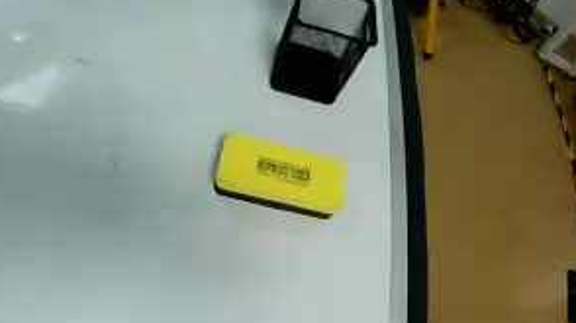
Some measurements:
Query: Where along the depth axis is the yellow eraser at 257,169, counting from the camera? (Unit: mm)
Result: Looks like 342mm.
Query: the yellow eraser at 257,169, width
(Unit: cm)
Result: 5.4cm
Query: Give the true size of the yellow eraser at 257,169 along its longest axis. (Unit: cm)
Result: around 10.9cm
